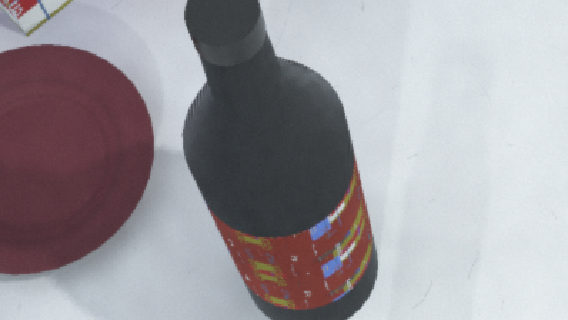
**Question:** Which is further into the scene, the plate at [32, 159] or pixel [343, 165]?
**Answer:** the plate at [32, 159]

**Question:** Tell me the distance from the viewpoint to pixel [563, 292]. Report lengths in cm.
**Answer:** 85.1 centimetres

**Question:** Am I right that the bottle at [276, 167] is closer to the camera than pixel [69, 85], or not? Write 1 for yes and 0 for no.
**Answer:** 1

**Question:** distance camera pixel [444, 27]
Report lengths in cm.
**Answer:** 92.4 centimetres

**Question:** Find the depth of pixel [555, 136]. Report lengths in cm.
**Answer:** 88.8 centimetres

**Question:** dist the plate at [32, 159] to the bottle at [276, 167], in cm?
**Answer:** 28.6 centimetres

